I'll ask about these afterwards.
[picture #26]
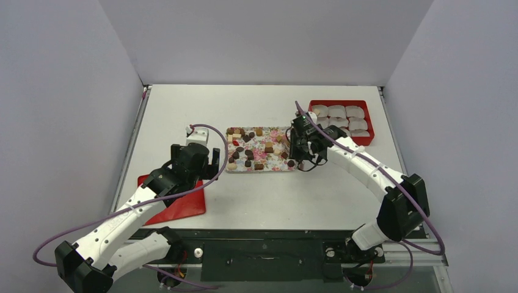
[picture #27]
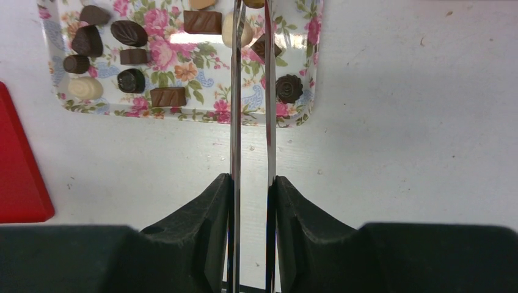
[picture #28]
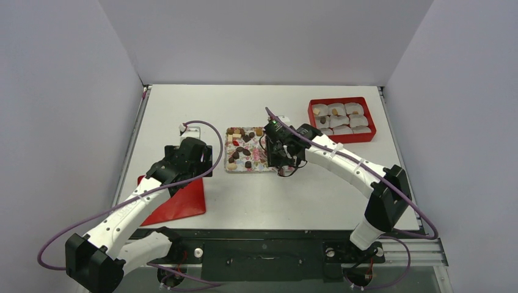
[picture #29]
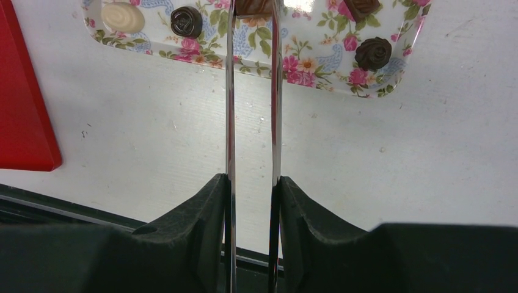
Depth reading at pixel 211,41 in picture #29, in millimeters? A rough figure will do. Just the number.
250
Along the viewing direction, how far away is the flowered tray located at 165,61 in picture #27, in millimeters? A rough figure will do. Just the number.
283
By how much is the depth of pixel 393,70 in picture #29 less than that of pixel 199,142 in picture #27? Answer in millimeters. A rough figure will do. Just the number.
75
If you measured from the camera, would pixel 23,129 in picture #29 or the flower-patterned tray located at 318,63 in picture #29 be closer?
flower-patterned tray located at 318,63 in picture #29
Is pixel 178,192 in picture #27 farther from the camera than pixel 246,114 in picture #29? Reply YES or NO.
YES.
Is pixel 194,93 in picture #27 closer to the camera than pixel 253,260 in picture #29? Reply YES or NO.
YES.
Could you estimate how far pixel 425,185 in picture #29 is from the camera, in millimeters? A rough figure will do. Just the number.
279
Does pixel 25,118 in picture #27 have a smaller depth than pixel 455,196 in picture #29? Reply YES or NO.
NO.
